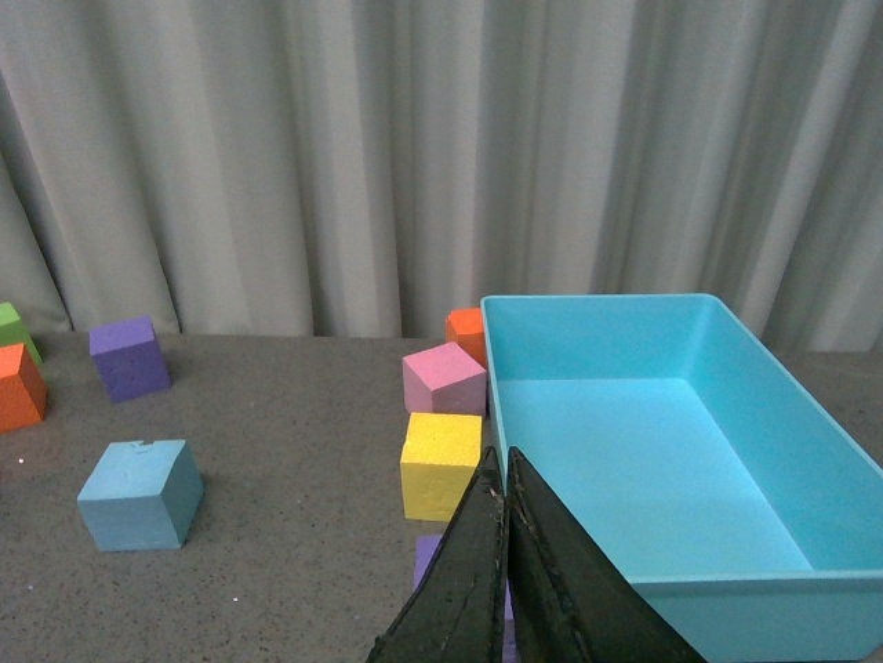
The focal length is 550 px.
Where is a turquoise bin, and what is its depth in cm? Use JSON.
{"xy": [734, 503], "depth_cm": 45.3}
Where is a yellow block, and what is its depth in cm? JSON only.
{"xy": [443, 442], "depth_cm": 42.4}
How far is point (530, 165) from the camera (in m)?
0.649
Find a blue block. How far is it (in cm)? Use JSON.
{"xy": [140, 497], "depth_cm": 38.5}
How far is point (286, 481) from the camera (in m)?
0.477
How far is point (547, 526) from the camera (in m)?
0.077
